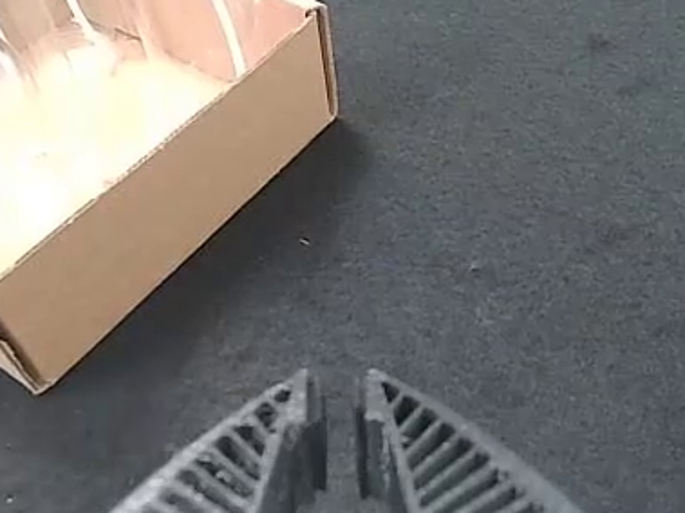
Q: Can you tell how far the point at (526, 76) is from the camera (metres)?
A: Looks like 0.396 metres.
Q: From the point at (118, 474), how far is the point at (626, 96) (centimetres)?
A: Just about 27.4 centimetres.
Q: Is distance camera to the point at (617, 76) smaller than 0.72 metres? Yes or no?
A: yes
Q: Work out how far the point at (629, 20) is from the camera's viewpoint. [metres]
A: 0.414 metres, roughly.
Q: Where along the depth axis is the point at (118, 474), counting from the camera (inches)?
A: Maybe 11.2 inches.
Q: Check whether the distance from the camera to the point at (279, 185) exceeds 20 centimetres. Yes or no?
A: yes
